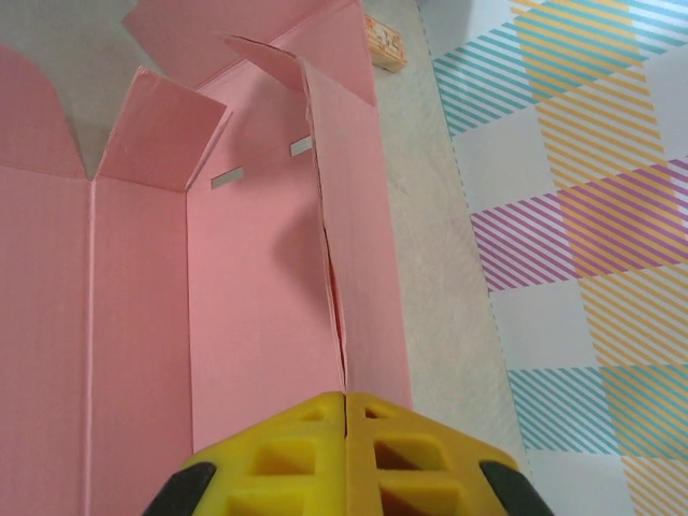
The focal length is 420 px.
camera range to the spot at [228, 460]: 0.064 meters.
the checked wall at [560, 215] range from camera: 0.403 meters.
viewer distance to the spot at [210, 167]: 0.179 meters.
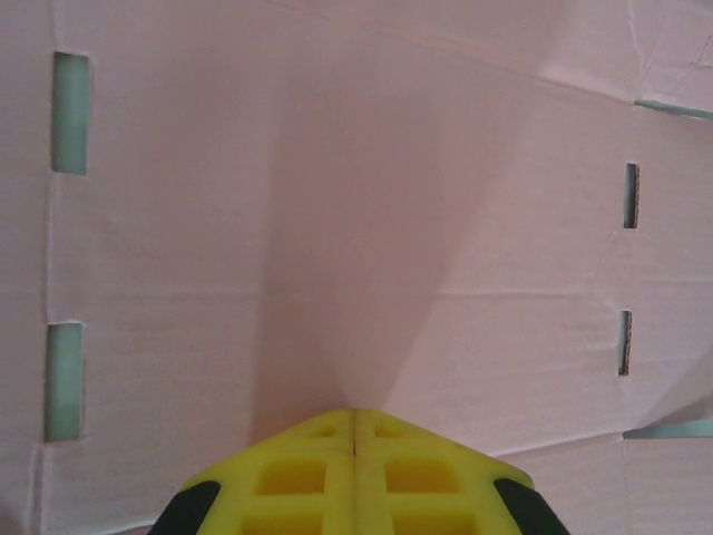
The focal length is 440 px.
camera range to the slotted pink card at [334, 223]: 0.093 meters.
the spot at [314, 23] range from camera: 0.090 meters.
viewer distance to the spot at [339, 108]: 0.093 meters.
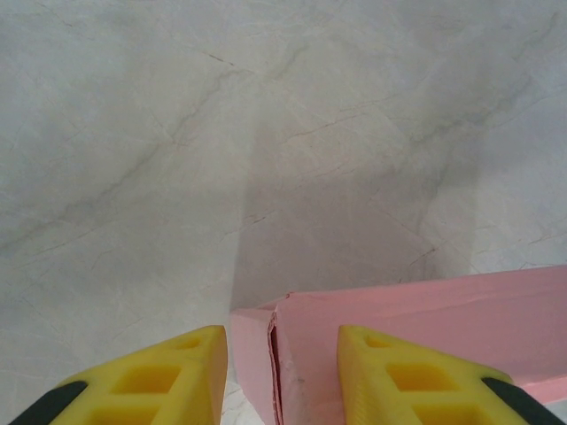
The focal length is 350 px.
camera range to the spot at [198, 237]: 0.206 meters.
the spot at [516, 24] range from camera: 0.324 meters.
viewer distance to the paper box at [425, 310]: 0.113 meters.
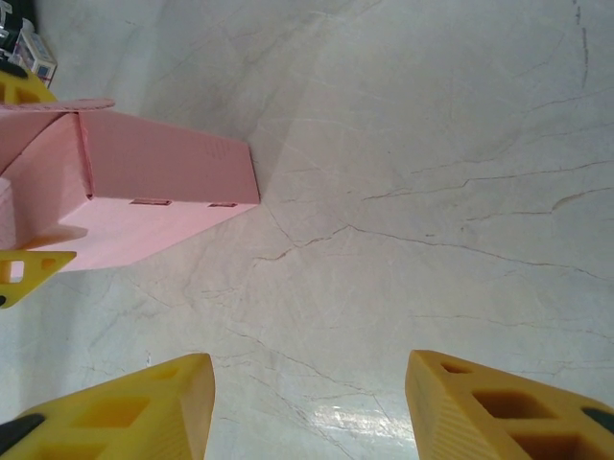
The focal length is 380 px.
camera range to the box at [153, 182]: 0.173 meters.
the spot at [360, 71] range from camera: 0.195 meters.
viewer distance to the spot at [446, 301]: 0.169 meters.
